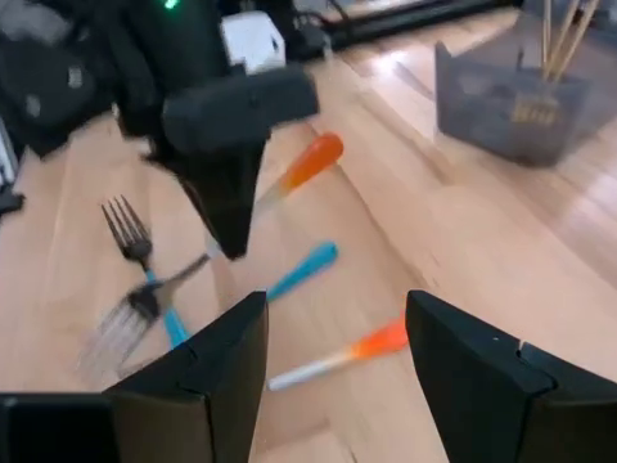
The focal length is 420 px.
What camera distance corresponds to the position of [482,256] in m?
0.302

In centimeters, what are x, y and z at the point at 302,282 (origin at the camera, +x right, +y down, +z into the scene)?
(-0.4, 3.7, 30.4)

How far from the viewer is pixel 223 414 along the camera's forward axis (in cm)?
6.3

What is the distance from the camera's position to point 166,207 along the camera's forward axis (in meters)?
0.388

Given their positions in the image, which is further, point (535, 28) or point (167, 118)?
point (535, 28)

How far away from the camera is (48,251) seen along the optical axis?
14.31 inches

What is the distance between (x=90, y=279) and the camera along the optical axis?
33.2cm

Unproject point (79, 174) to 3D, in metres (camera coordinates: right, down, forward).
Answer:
(-0.251, -0.063, 0.451)

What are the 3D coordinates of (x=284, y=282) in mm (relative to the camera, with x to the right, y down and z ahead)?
(-18, 37, 305)

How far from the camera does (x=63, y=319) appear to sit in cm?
30.6

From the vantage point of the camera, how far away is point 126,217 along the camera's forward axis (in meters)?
0.383

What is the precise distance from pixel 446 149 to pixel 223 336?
0.369 m

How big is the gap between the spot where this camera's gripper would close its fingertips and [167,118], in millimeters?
92

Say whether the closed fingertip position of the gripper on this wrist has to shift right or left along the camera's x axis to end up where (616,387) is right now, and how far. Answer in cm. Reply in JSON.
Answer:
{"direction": "right", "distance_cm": 3.7}

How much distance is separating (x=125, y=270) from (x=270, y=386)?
0.543 ft

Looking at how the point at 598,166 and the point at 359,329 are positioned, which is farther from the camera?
the point at 598,166

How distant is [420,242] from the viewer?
1.047ft

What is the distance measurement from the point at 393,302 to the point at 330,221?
94 mm

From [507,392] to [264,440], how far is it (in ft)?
0.632

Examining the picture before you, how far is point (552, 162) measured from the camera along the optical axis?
0.360m

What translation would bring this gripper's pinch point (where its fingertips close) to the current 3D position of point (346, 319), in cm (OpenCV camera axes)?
(1.6, 4.0, 16.8)

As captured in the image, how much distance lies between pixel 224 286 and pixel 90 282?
114 millimetres

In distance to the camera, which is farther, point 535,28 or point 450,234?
point 535,28

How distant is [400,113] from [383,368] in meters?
0.303

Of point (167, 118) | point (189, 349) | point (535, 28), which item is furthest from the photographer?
point (535, 28)

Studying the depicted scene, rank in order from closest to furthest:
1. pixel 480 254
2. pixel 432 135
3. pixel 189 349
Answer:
pixel 189 349 < pixel 480 254 < pixel 432 135

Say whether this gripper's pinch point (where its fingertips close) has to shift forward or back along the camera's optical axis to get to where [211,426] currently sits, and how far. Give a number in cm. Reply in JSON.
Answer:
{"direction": "back", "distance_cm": 5.1}
